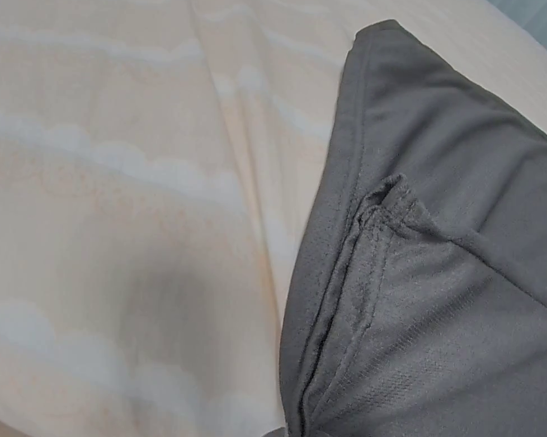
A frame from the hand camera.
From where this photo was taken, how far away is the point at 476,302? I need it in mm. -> That's 119 mm.
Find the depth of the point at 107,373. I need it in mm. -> Close to 81 mm.
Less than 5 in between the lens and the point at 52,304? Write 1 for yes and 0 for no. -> 1
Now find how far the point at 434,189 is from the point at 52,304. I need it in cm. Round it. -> They're about 19 cm apart.
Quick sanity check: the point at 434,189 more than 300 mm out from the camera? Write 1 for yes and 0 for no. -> 0
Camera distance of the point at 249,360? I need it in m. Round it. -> About 0.09 m.
